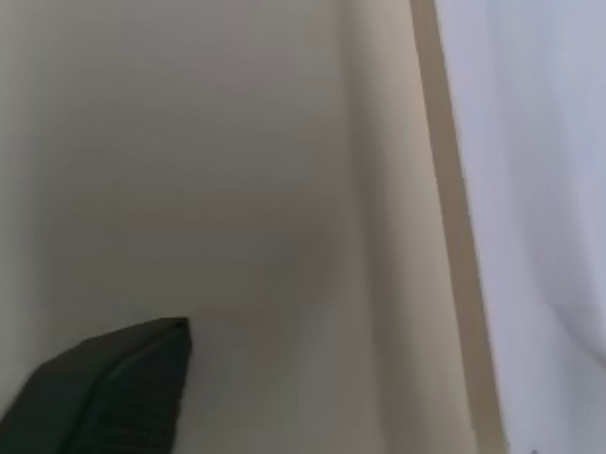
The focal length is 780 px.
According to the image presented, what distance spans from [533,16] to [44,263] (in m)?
0.105

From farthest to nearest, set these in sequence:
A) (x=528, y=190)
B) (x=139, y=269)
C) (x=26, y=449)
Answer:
(x=528, y=190) → (x=139, y=269) → (x=26, y=449)

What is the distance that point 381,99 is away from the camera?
0.427 feet

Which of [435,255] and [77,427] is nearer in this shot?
[77,427]

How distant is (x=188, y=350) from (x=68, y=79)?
0.039 m

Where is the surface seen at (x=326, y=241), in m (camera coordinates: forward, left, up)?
(0.119, -0.004, -0.002)

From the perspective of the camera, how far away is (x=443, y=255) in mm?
128

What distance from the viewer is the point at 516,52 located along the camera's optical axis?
0.148m

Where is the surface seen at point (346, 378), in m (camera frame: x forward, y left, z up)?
(0.115, -0.007, -0.023)

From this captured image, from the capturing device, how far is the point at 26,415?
7.0 centimetres

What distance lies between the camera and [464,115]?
0.137m

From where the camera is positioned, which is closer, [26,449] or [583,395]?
[26,449]

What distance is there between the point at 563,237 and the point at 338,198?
48 millimetres

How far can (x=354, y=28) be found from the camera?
0.430 feet

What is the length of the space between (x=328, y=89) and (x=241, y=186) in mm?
23

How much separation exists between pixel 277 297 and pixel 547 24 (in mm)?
84

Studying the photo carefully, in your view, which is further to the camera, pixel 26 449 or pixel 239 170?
pixel 239 170

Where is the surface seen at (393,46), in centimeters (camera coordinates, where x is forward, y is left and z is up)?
(13.4, -1.6, 3.1)

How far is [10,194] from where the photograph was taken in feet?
0.327

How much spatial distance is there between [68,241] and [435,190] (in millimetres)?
60

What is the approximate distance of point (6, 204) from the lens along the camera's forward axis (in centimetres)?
9.9

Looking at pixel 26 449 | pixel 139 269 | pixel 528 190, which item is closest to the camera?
pixel 26 449

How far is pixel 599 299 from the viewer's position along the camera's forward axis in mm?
143
